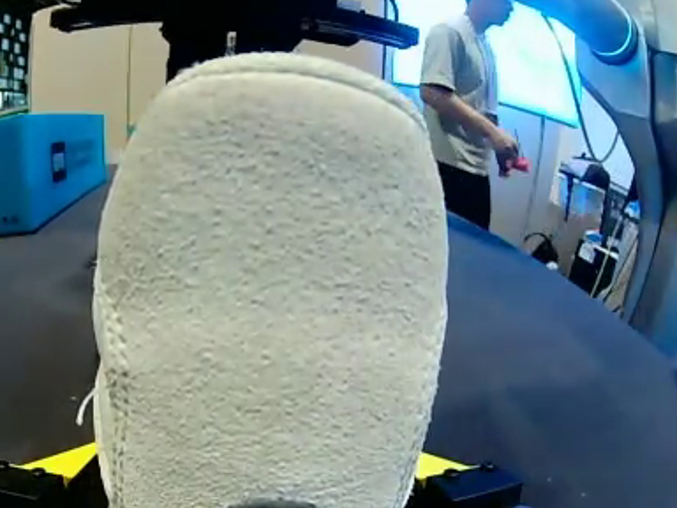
- The surface at (29, 383) vs the surface at (194, 380): is the first one nearer the camera? Return a boolean.
- false
- The surface at (524, 429) vs the surface at (542, 191): is the first one nearer the camera? Return a boolean.
- true
- The surface at (154, 175) vs the surface at (531, 224): is the first one nearer the camera? Return a boolean.
- true
- Kindly provide the distance between the surface at (194, 380) and the surface at (154, 175).
- 31 mm
- Quick check: how far is the surface at (531, 224) from the surface at (29, 383)?
- 3106 mm
- Camera distance of the surface at (524, 348)?
- 242 mm
- Estimate the real-world distance between the surface at (542, 191) and the surface at (524, 348).
- 2932 mm
